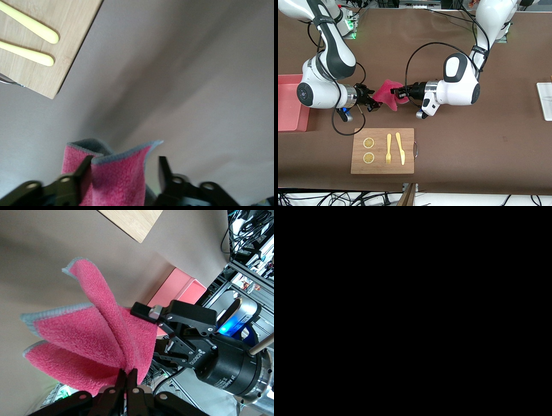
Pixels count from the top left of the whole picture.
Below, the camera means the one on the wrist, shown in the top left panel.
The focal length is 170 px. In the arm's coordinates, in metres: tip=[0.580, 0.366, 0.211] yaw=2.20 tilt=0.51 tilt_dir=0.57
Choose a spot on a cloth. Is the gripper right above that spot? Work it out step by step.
Cloth: at (115, 180)
Where the gripper would land: (127, 164)
Gap right in the picture: about -0.008 m
Gap up in the picture: about 0.009 m (as if seen from straight overhead; perspective puts the point's pixel below the landing spot)
Picture right, in the arm's axes = (cos(yaw), sin(yaw)) = (cos(2.20), sin(2.20)) = (-0.589, 0.808)
Picture up, in the arm's axes = (-sin(yaw), cos(yaw)) = (-0.808, -0.589)
Move = gap right * picture right + gap up * picture up = -0.008 * (-0.589, 0.808) + 0.009 * (-0.808, -0.589) = (-0.003, -0.012) m
New position = tip + move = (0.580, 0.366) + (-0.003, -0.012) = (0.577, 0.354) m
Length of the move = sqrt((-0.003)^2 + (-0.012)^2) = 0.012 m
Lined up (within 0.02 m)? 0.012 < 0.02, so yes
